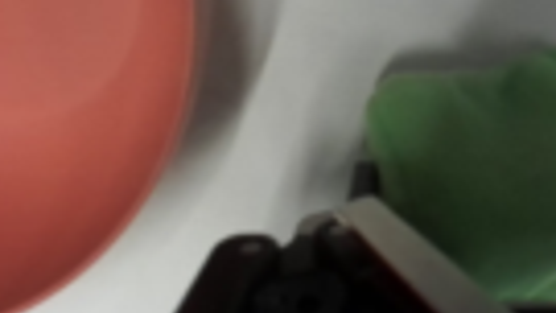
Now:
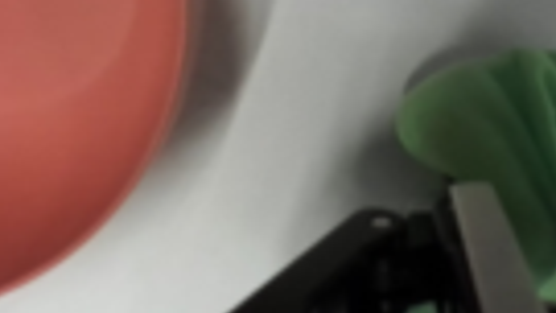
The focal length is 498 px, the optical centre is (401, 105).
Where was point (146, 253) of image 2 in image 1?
[152, 270]
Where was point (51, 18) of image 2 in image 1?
[51, 30]
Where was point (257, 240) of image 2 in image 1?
hidden
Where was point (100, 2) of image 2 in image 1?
[102, 12]
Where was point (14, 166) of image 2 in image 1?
[15, 184]
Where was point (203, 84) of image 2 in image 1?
[210, 95]
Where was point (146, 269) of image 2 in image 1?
[152, 287]
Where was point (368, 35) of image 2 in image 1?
[379, 41]
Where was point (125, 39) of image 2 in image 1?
[128, 50]
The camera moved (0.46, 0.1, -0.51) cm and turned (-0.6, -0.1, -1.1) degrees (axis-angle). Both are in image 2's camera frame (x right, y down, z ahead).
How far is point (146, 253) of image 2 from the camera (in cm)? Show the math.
Same point in image 1: (152, 270)
Lens distortion: small
With the camera's turn undone = (152, 270) rotated by (0.6, 0.1, 1.1) degrees = (151, 259)
Shift in y = 259 - 253 = 6 px, too small to triangulate
Estimated depth: about 18.5 cm
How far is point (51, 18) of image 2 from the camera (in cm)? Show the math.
Same point in image 1: (51, 30)
Lens distortion: small
With the camera's turn undone = (51, 30) rotated by (0.6, 0.1, 1.1) degrees = (53, 18)
Shift in x = 53 - 51 = 2 px, too small to triangulate
Estimated depth: about 16.5 cm
